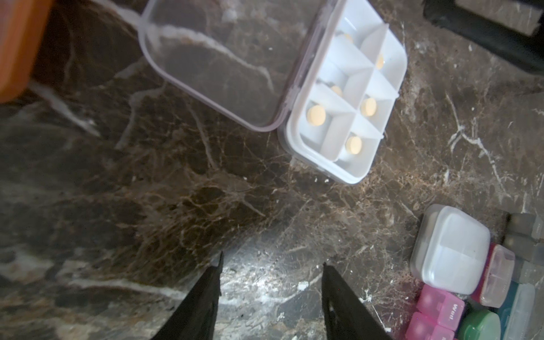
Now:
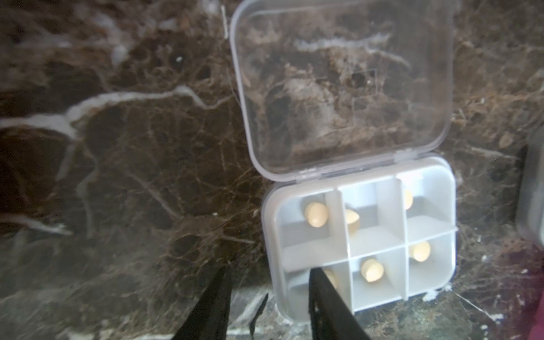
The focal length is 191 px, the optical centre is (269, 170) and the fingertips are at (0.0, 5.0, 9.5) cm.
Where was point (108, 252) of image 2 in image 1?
[129, 172]
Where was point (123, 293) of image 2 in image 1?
[121, 222]
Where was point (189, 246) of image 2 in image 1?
[211, 198]
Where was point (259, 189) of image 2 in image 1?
[284, 173]
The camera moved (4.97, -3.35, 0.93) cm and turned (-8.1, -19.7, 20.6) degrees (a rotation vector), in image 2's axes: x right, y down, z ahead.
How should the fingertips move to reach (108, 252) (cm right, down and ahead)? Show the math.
In image 1: (129, 172)
Lens distortion: small
Corrected for the turn = (129, 172) rotated by (8.1, 19.7, -20.6) degrees = (215, 178)
Parallax in x = 215 − 108 = 107 px
Pixels from centre = 215 − 269 = -54 px
Depth = (focal length × move right − pixels from centre × move ahead) / parallax = (191 × 4.97 − (-54) × 0.93) / 107 = (949.27 − (-50.22)) / 107 = 999.49 / 107 = 9.3 cm
Right of the camera ≈ -7.9 cm
Down from the camera ≈ 3.8 cm
From the fingertips = (right, down, depth) − fingertips = (-7.9, 3.8, 9.3) − (0.0, 5.0, 9.5) = (-7.9, -1.2, -0.2) cm
Is that point where the fingertips would close? no
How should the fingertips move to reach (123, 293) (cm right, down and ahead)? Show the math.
In image 1: (121, 222)
Lens distortion: small
Corrected for the turn = (121, 222) rotated by (8.1, 19.7, -20.6) degrees = (226, 217)
Parallax in x = 226 − 123 = 103 px
Pixels from centre = 226 − 269 = -43 px
Depth = (focal length × move right − pixels from centre × move ahead) / parallax = (191 × 4.97 − (-43) × 0.93) / 103 = (949.27 − (-39.99)) / 103 = 989.26 / 103 = 9.6 cm
Right of the camera ≈ -7.4 cm
Down from the camera ≈ 5.8 cm
From the fingertips = (right, down, depth) − fingertips = (-7.4, 5.8, 9.6) − (0.0, 5.0, 9.5) = (-7.4, 0.8, 0.1) cm
Is that point where the fingertips would close? no
